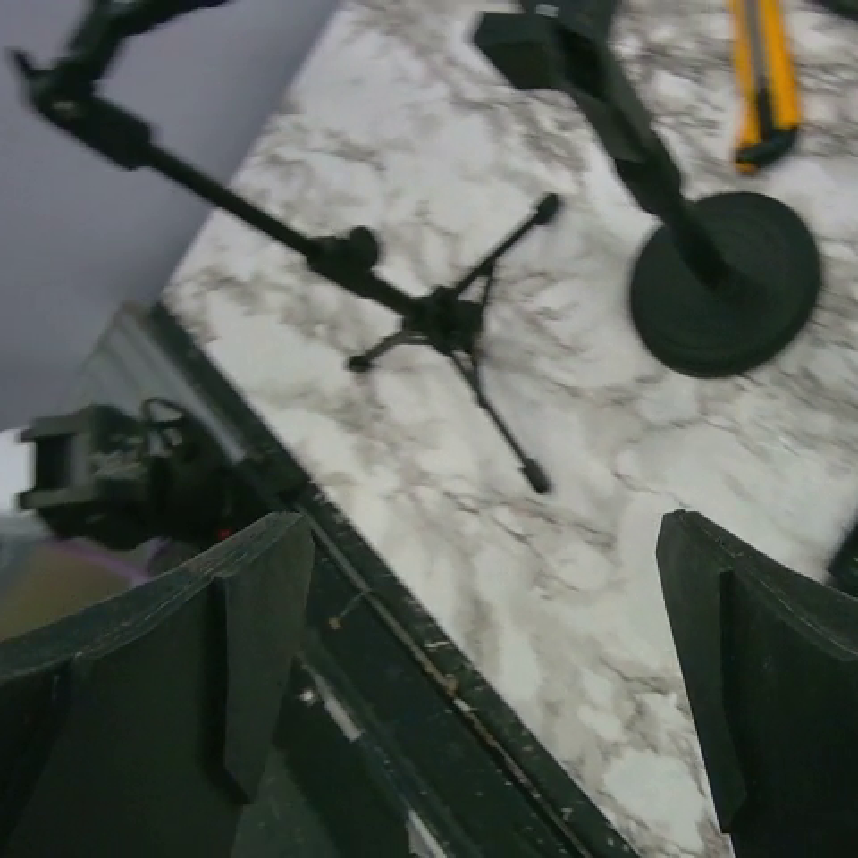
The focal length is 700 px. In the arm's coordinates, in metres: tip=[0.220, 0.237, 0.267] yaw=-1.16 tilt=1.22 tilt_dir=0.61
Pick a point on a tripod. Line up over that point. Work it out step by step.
Tripod: pixel (442, 320)
Where the gripper would land: (743, 593)
Error right in the picture ≈ -0.148 m
Error up in the picture ≈ 0.166 m
Picture right, in the arm's axes = (cos(yaw), sin(yaw)) = (cos(-1.16), sin(-1.16)) = (0.399, -0.917)
Picture up, in the arm's axes = (-sin(yaw), cos(yaw)) = (0.917, 0.399)
Move = error right × picture right + error up × picture up = -0.148 × (0.399, -0.917) + 0.166 × (0.917, 0.399) = (0.093, 0.202) m
New position = tip + move = (0.220, 0.237) + (0.093, 0.202) = (0.313, 0.439) m
Distance to move = √(0.093² + 0.202²) = 0.222 m
Lined up to begin with (within 0.02 m)? 0.222 ≥ 0.02, so no
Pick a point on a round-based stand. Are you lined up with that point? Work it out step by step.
Round-based stand: pixel (712, 331)
Where the gripper would land: (743, 593)
Error right in the picture ≈ 0.002 m
Error up in the picture ≈ 0.140 m
Picture right, in the arm's axes = (cos(yaw), sin(yaw)) = (cos(-1.16), sin(-1.16)) = (0.399, -0.917)
Picture up, in the arm's axes = (-sin(yaw), cos(yaw)) = (0.917, 0.399)
Move = error right × picture right + error up × picture up = 0.002 × (0.399, -0.917) + 0.140 × (0.917, 0.399) = (0.129, 0.054) m
New position = tip + move = (0.220, 0.237) + (0.129, 0.054) = (0.349, 0.291) m
Distance to move = √(0.129² + 0.054²) = 0.140 m
Lined up (within 0.02 m)? 0.140 ≥ 0.02, so no
